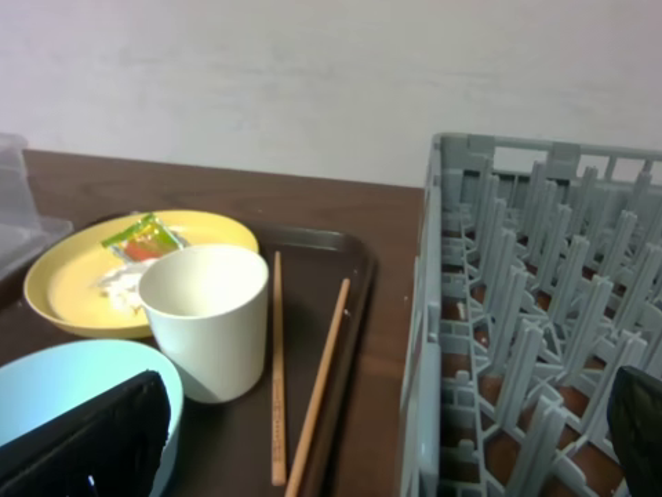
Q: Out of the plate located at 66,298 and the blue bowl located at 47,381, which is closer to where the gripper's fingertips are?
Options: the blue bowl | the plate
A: the blue bowl
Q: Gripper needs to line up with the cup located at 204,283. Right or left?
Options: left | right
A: left
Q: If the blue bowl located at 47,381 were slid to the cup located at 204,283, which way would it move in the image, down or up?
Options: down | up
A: up
